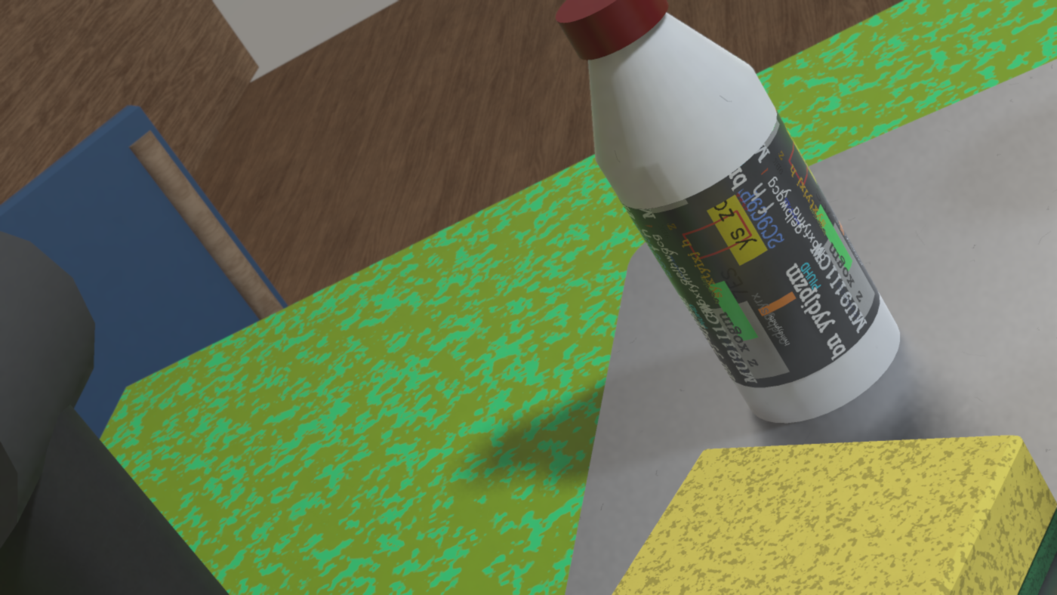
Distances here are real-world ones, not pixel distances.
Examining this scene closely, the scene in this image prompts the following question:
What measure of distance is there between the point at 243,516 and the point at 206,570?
0.236 meters

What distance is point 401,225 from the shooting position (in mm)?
3602

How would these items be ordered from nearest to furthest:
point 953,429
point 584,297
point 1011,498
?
point 1011,498
point 953,429
point 584,297

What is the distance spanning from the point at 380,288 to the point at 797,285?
1.104 feet

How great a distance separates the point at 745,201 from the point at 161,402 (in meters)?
0.432

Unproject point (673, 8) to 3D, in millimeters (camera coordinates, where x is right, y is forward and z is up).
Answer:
(315, 3775, 629)

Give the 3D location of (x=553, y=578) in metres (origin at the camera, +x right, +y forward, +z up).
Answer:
(0.008, 0.542, -0.088)

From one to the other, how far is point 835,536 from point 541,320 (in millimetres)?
280

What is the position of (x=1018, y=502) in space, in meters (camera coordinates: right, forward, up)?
(0.118, 0.417, -0.049)

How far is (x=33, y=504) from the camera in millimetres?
419

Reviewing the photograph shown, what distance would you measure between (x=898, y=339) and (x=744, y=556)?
128 millimetres

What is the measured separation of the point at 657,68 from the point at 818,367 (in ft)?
0.345

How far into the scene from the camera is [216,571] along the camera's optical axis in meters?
0.671

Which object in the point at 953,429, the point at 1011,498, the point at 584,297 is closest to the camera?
the point at 1011,498

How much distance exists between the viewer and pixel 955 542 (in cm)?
40.2

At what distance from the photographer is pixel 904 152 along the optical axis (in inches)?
25.21

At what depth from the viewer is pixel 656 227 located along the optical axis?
1.673ft

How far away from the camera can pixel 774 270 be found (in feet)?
1.669

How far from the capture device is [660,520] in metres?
0.474

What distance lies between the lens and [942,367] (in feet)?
1.699

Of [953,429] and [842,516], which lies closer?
[842,516]

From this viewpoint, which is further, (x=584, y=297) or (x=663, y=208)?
(x=584, y=297)
